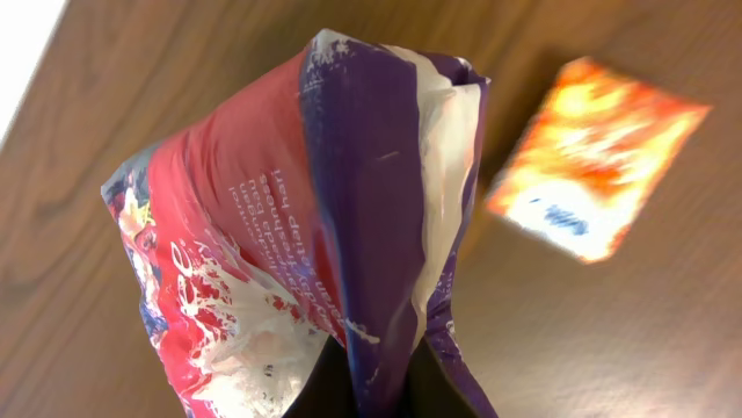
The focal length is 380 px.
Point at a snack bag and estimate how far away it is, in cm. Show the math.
Pixel: (611, 128)
Edge pixels: (547, 240), (639, 83)
Span in pixels = sqrt((639 - 547)^2 + (240 - 83)^2) = 182 px
True span: about 7.5 cm
Distance = focal length * true span / span in pixels = 380 * 7.5 / 182 = 15.7 cm
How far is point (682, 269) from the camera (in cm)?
17.4
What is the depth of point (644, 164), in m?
0.152
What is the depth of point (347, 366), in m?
0.067
